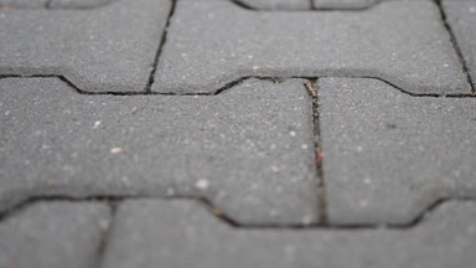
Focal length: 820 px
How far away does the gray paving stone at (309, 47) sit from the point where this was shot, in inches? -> 22.3 in.
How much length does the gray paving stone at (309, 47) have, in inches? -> 7.8 in.
